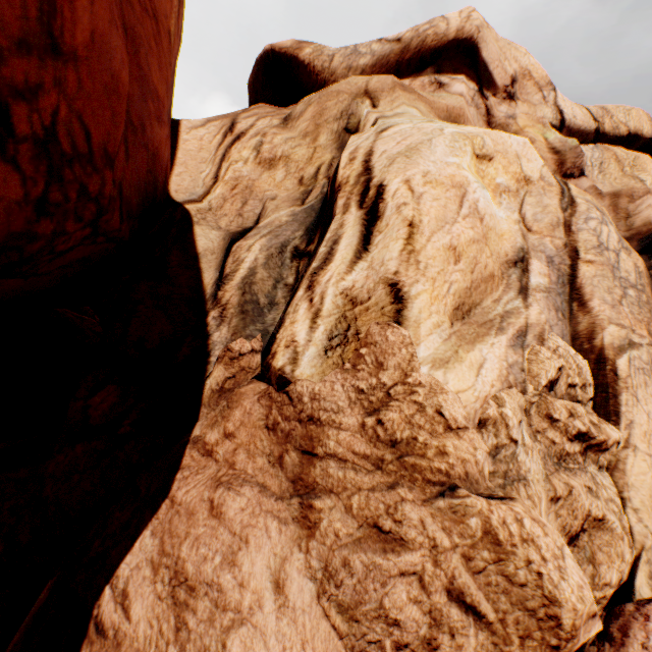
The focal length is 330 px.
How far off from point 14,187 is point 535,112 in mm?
12588

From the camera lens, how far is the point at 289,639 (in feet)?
7.98

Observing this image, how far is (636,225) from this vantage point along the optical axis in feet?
31.8

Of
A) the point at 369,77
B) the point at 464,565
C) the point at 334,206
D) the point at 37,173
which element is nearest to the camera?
the point at 464,565

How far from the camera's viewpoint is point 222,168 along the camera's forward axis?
6.61 metres

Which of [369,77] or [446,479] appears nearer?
[446,479]

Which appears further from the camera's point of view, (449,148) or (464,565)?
(449,148)

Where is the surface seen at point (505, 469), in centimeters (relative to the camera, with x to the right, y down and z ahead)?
(188, 150, 341)

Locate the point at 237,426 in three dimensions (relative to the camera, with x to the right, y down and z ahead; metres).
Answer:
(-1.00, 1.13, 3.69)

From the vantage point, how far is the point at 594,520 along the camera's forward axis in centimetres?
346

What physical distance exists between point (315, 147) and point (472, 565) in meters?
7.10

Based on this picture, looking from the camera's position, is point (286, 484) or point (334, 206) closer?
point (286, 484)

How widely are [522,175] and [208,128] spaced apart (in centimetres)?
655

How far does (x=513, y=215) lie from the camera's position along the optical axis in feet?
17.9

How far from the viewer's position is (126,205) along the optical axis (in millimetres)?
4711

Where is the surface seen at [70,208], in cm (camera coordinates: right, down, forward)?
(-292, -135, 374)

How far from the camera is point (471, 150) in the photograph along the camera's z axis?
16.5ft

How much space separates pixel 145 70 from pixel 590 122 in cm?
1398

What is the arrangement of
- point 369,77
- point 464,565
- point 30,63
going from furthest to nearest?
point 369,77 → point 30,63 → point 464,565

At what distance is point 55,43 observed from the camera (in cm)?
275

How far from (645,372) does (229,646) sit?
5.57 metres

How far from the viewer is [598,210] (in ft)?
19.5

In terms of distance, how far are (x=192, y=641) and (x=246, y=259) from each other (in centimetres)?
451
